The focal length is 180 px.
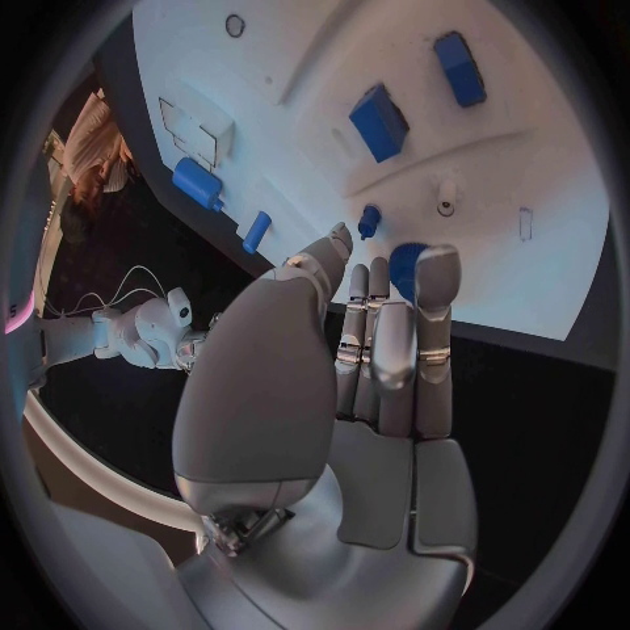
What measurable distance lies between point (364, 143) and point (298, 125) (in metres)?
0.043

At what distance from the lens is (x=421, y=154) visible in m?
0.064

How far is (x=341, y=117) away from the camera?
0.225 feet

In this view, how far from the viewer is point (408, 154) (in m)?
0.068

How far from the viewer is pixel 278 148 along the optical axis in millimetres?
112

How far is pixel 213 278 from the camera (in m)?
0.734

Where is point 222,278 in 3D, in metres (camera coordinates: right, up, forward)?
(-0.440, 0.132, 0.743)

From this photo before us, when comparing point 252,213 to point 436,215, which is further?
point 252,213

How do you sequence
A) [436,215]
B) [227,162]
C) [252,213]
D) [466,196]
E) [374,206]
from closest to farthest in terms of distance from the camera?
[466,196] → [436,215] → [374,206] → [227,162] → [252,213]

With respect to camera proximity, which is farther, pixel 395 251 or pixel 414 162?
pixel 395 251

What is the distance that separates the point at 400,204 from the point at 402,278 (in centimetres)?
5.1

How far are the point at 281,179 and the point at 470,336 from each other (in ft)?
0.909

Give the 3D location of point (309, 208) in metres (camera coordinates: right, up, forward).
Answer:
(-0.009, 0.081, 0.157)

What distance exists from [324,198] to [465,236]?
110mm

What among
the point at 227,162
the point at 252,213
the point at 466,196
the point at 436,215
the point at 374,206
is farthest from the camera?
the point at 252,213

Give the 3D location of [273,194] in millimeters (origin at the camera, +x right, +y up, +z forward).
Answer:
(-43, 93, 155)

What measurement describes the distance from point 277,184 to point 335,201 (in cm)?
5.9

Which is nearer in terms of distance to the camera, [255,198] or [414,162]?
[414,162]

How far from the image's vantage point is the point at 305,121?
0.081 metres

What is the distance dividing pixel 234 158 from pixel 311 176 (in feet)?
0.288

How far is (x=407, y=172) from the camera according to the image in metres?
0.082

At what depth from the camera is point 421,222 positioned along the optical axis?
104 millimetres

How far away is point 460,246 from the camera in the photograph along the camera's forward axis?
3.82 inches
